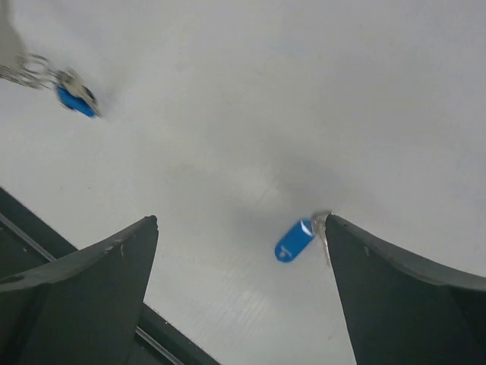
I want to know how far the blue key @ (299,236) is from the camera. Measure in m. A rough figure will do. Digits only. 0.29
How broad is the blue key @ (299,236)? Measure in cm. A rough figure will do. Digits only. 2
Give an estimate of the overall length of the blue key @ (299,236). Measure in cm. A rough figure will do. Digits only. 5
